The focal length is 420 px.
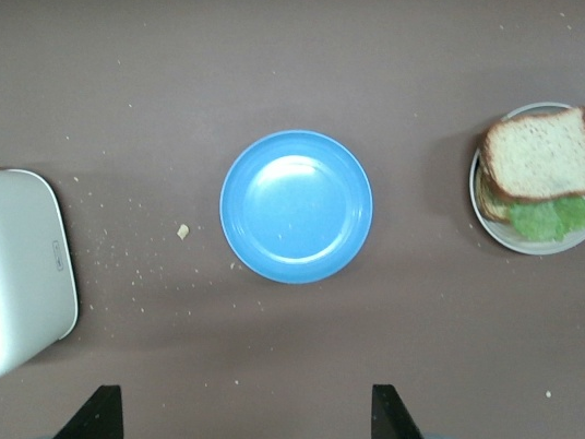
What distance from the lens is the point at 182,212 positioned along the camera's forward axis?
56.6cm

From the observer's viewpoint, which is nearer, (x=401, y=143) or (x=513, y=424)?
(x=401, y=143)

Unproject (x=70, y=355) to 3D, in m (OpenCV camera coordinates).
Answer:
(-0.312, 0.191, 0.571)

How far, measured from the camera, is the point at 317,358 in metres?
0.594

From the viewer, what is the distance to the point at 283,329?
0.588 m

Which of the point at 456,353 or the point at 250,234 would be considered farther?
the point at 456,353

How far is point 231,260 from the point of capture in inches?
22.66

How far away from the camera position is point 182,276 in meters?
0.573

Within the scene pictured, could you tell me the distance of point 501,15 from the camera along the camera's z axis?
0.574 m

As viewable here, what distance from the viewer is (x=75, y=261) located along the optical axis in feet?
1.841

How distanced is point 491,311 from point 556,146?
0.772 feet

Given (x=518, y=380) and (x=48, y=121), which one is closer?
(x=48, y=121)

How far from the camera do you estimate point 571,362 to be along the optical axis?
618 millimetres

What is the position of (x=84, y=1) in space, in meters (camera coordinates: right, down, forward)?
(-0.267, -0.279, 0.538)

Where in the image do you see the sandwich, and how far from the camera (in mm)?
[539, 155], 545 mm

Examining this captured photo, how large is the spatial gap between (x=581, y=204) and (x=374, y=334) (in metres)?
0.316

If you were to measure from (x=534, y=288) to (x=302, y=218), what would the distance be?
0.346 metres

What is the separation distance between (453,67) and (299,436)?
0.556 meters
